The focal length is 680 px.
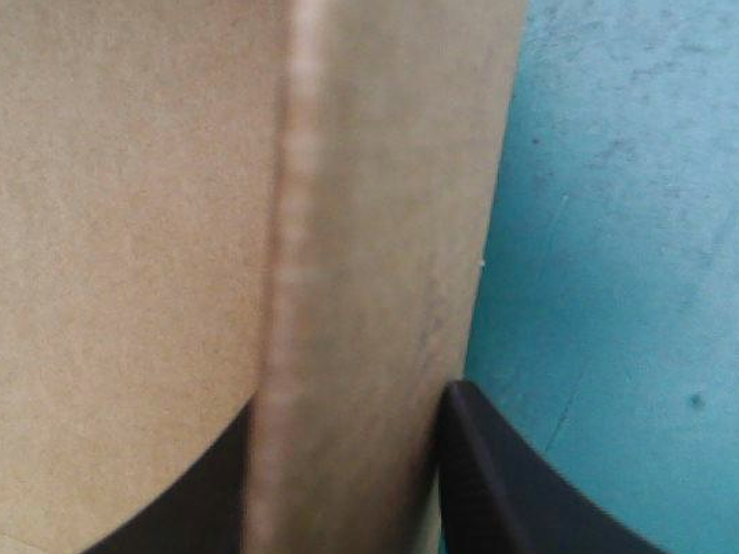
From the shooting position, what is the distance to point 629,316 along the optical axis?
0.665 feet

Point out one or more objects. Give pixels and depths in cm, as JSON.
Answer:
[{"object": "teal-green cover", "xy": [650, 230], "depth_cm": 19.9}]

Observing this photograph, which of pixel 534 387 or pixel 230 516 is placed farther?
pixel 534 387

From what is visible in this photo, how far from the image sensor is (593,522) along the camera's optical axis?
3.08 inches

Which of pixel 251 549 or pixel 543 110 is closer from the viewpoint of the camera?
pixel 251 549

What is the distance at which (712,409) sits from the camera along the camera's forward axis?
7.88 inches

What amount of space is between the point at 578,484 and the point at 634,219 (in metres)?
0.08

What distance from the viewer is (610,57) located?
0.20 meters

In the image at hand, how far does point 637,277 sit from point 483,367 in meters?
0.05

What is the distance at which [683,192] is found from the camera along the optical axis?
0.642 feet

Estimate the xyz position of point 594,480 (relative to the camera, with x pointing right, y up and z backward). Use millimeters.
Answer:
(68, -61, -211)

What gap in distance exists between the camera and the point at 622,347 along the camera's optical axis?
8.05 inches

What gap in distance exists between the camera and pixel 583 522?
0.256 feet

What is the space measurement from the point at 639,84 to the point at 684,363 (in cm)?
8.1

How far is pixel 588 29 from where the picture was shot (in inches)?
7.76

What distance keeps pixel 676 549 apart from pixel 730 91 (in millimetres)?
133

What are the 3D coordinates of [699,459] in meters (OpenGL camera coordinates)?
(0.095, -0.053, -0.202)
